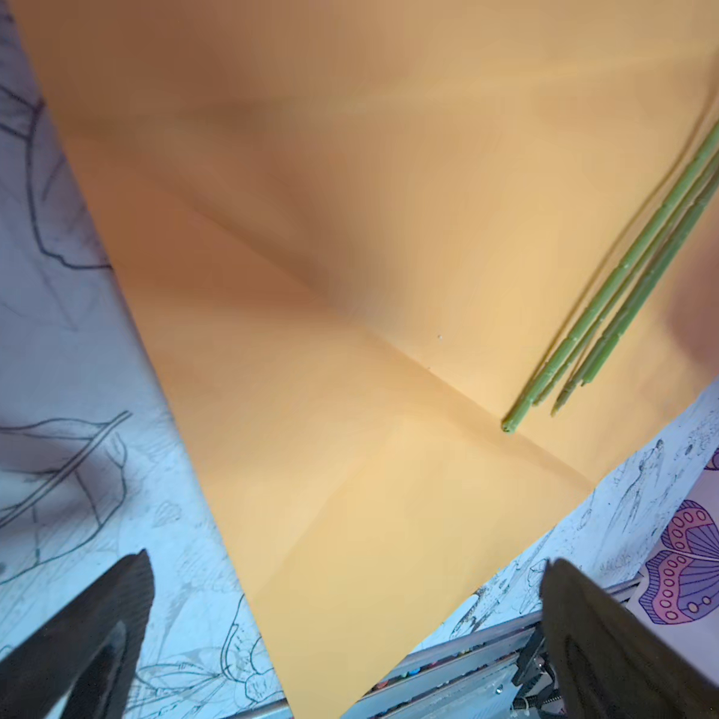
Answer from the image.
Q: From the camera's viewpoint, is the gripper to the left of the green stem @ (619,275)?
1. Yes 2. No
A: 1
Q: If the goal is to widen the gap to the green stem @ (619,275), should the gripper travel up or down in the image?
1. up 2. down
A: 2
